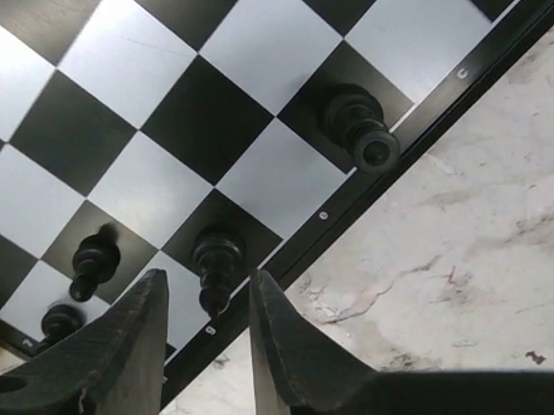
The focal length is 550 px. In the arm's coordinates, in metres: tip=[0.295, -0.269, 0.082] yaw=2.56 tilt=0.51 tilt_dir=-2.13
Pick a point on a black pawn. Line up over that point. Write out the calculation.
Black pawn: pixel (219, 245)
Where the gripper would land: (213, 219)
Offset right in the picture: about 0.003 m
Offset up in the picture: about -0.008 m
Picture right, in the arm's axes = (cos(yaw), sin(yaw)) = (cos(2.56), sin(2.56)) = (-0.836, 0.549)
Picture up, in the arm's axes = (-sin(yaw), cos(yaw)) = (-0.549, -0.836)
Move = offset right * picture right + offset up * picture up = 0.003 * (-0.836, 0.549) + (-0.008) * (-0.549, -0.836) = (0.002, 0.008) m
Goal = tip + move = (0.295, -0.269) + (0.002, 0.008) = (0.297, -0.261) m
Length of the move = sqrt(0.002^2 + 0.008^2) = 0.008 m
Already lined up (within 0.02 m)? 0.008 < 0.02, so yes
